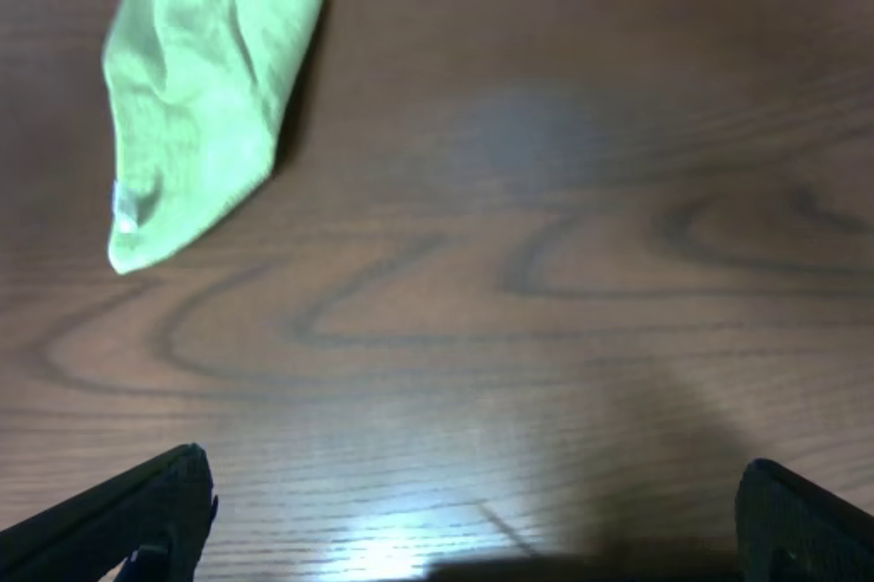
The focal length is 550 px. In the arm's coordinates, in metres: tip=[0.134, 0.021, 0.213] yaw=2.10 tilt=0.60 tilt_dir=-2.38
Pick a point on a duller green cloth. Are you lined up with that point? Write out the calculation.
Duller green cloth: at (202, 56)
Where the gripper would land if lowered straight down: (531, 417)
Error right in the picture ~ -0.189 m
Error up in the picture ~ 0.209 m
Picture right, in the arm's axes = (cos(yaw), sin(yaw)) = (cos(2.10), sin(2.10)) = (-0.505, 0.863)
Picture up, in the arm's axes = (-sin(yaw), cos(yaw)) = (-0.863, -0.505)
Move = error right * picture right + error up * picture up = -0.189 * (-0.505, 0.863) + 0.209 * (-0.863, -0.505) = (-0.085, -0.269) m
New position = tip + move = (0.134, 0.021) + (-0.085, -0.269) = (0.049, -0.248) m
Distance to move = sqrt((-0.085)**2 + (-0.269)**2) = 0.282 m
Lined up (within 0.02 m)? 0.282 >= 0.02, so no
